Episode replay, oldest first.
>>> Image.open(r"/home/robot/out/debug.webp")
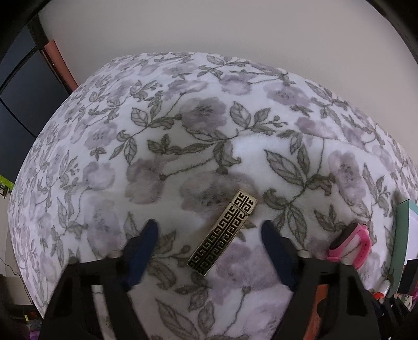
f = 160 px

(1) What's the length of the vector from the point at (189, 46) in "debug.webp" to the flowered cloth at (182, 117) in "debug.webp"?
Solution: 26.2cm.
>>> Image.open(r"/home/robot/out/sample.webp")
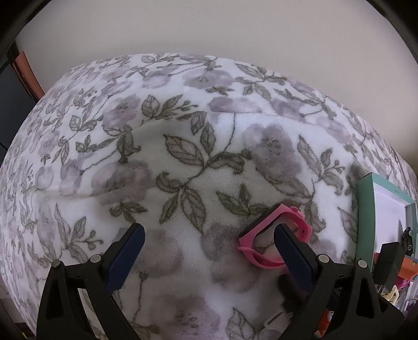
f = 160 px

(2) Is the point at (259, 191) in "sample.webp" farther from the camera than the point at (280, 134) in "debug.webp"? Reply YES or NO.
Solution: NO.
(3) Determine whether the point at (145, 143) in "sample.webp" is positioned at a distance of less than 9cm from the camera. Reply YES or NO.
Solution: NO.
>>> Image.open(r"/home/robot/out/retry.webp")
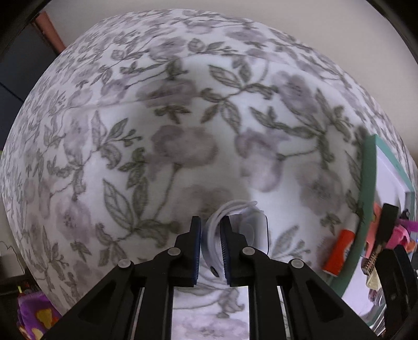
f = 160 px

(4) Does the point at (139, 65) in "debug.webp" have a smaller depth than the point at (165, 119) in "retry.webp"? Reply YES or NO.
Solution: NO.
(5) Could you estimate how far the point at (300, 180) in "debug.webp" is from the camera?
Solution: 14.8cm.
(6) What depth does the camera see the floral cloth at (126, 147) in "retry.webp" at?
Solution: 15.1cm.
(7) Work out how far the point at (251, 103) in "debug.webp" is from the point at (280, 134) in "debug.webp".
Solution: 6.3cm.
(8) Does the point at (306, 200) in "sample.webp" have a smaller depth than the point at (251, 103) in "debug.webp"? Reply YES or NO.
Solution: YES.
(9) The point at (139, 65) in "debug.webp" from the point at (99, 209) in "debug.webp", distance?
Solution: 35.6cm.
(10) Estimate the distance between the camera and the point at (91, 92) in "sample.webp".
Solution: 21.4cm.
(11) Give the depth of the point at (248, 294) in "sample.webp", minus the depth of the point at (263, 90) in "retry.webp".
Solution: -5.6cm.
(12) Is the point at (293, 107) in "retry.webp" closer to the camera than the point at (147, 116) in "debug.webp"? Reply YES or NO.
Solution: YES.
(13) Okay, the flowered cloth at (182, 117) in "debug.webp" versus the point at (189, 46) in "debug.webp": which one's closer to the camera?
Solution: The flowered cloth at (182, 117) in "debug.webp".
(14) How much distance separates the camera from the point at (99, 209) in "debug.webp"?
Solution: 15.1cm.
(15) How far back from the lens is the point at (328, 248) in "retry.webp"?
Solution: 13.0cm.
